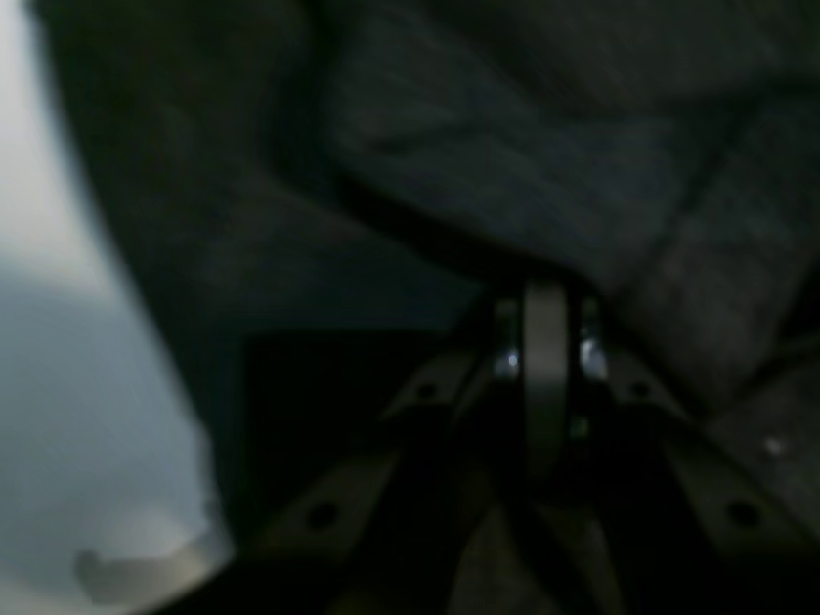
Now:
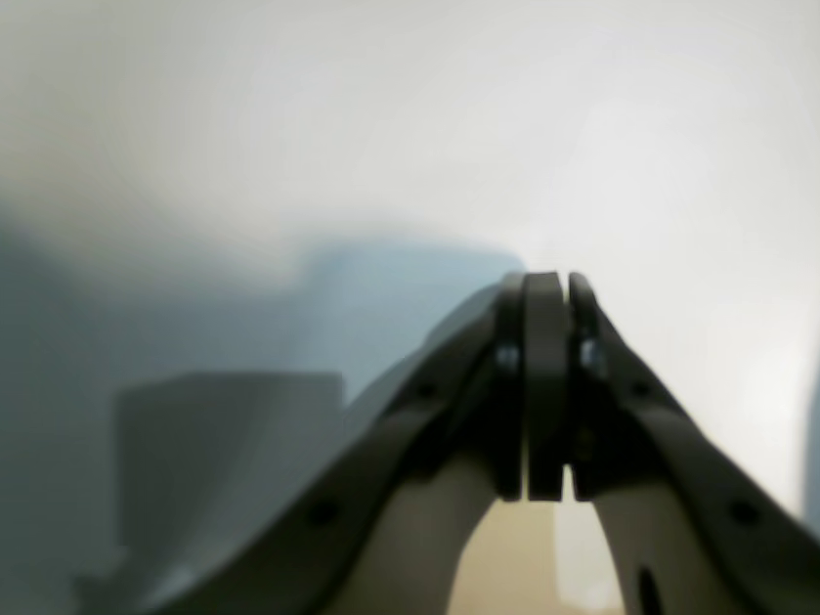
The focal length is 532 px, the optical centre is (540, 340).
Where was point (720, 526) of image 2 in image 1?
on the gripper
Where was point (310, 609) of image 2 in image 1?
on the gripper
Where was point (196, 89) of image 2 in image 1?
out of view
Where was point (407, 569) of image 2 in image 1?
on the gripper
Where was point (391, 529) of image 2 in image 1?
on the gripper
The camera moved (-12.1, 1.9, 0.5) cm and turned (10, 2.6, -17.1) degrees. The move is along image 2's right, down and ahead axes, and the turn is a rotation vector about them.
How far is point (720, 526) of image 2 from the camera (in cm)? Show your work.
Same point in image 1: it moves with the camera, so can't triangulate
Estimated depth: about 6.2 cm
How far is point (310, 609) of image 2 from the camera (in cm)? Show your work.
Same point in image 1: it moves with the camera, so can't triangulate
Estimated depth: about 5.2 cm
